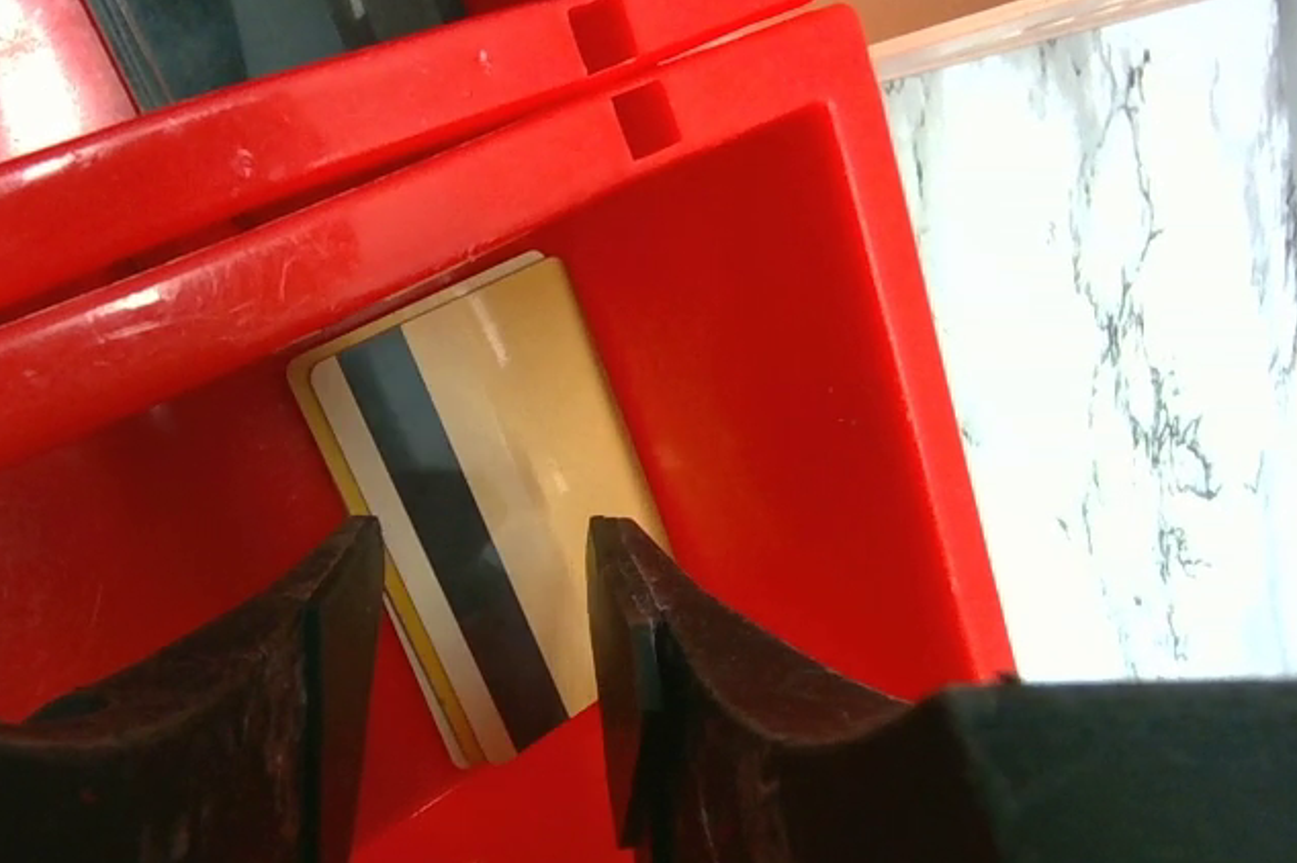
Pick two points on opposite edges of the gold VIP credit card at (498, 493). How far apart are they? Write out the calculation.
Real span ≈ 8.8 cm
Endpoints: (417, 303), (589, 703)
Span in the image = √((589 − 417)² + (703 − 303)²) = 435 px
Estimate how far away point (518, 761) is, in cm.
17.5
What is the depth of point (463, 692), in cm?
16.9
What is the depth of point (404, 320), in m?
0.157
